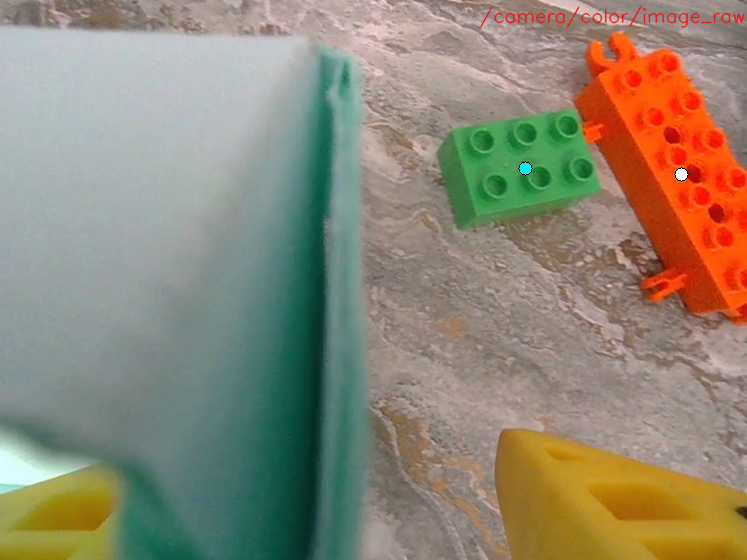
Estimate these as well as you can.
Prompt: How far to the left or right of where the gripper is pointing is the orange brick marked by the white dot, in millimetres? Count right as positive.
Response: 118

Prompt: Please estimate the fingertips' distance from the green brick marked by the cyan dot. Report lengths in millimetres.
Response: 122

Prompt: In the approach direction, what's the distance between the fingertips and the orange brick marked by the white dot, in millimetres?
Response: 107

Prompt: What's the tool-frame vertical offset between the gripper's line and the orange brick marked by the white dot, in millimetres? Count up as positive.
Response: 24

